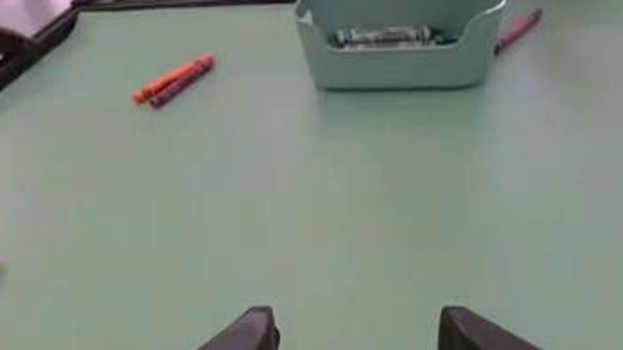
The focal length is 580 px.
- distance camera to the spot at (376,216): 33 centimeters
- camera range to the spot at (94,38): 63 centimeters
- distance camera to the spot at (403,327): 26 centimeters
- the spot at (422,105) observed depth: 43 centimeters
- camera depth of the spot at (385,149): 39 centimeters
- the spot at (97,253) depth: 33 centimeters
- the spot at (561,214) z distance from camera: 32 centimeters
